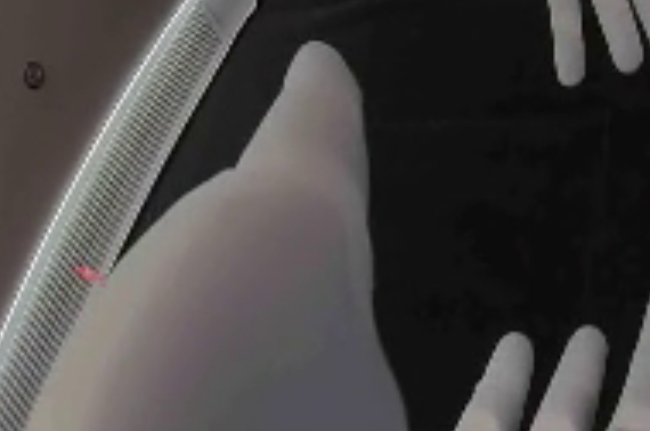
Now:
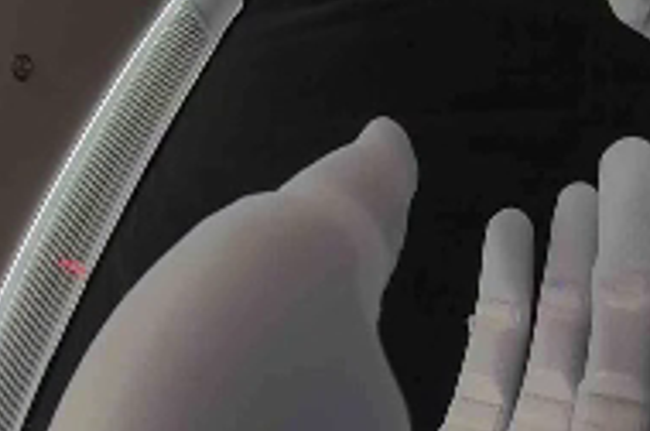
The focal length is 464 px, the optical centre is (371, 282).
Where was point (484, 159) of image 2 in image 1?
[501, 164]
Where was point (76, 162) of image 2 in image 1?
[90, 169]
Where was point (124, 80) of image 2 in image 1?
[137, 85]
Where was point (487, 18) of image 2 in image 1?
[504, 17]
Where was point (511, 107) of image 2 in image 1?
[530, 110]
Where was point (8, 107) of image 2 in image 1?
[20, 116]
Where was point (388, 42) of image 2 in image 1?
[403, 43]
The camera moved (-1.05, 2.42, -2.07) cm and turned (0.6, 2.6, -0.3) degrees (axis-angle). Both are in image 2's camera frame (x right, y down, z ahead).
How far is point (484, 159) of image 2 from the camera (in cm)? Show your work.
In image 1: (501, 164)
Lens distortion: too large to triangulate
Depth by eye ≈ 85.8 cm
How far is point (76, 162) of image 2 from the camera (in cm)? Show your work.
In image 1: (90, 169)
Lens distortion: too large to triangulate
Depth by eye ≈ 115.5 cm
